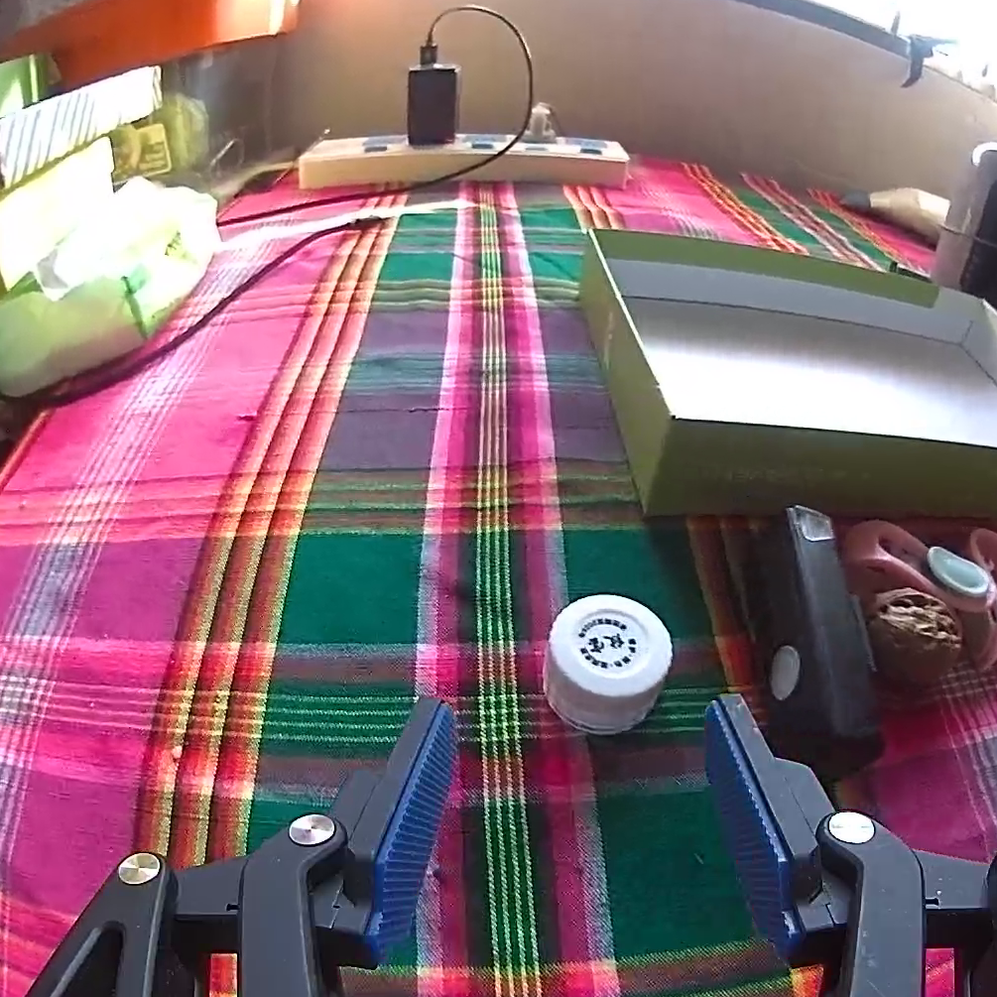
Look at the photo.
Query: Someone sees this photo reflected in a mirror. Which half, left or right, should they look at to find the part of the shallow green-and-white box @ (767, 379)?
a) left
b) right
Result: a) left
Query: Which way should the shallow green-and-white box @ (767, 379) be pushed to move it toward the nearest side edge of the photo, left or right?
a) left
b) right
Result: b) right
